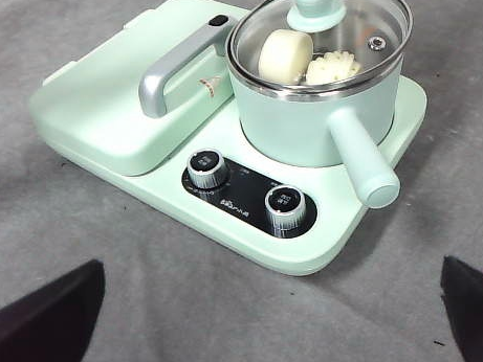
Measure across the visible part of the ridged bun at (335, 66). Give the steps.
True span ≈ 4.6 cm
Opposite edges: (307, 70), (358, 64)
Span in pixels = √((358 - 307)² + (70 - 64)²) = 51 px
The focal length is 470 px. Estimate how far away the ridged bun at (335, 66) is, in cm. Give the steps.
Depth = focal length · true span / span in pixels = 470 · 4.6 / 51 = 42.4 cm
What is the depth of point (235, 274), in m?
0.423
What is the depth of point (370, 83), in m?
0.372
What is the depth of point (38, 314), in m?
0.093
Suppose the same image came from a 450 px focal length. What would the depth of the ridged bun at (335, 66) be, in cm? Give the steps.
Depth = focal length · true span / span in pixels = 450 · 4.6 / 51 = 40.6 cm
